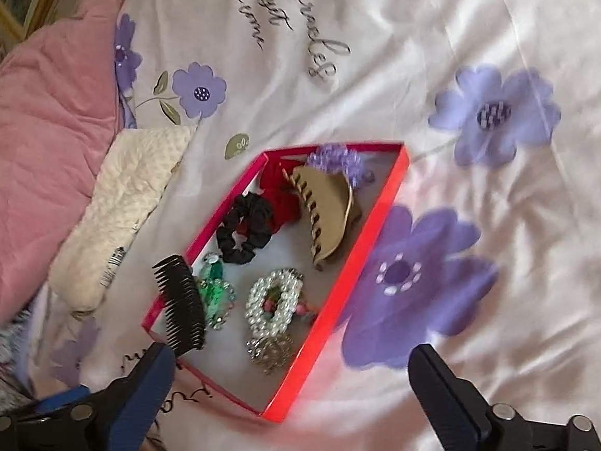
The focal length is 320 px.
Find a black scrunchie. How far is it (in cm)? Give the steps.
Pixel: (249, 207)
Opposite edges: (226, 262), (264, 199)
Size in pixels = √((264 − 226)² + (262 − 199)²) = 74 px
Actual size ≈ 8.1 cm
Distance = focal length × actual size / size in pixels = 320 × 8.1 / 74 = 35.0 cm
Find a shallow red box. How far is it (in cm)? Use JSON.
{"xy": [283, 387], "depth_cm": 20.8}
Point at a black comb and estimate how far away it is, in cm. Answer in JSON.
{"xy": [177, 284], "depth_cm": 33.7}
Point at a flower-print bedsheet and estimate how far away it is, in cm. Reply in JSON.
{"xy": [470, 34], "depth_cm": 29.8}
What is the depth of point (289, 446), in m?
0.19
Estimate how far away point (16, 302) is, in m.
0.47
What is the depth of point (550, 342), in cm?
14.4
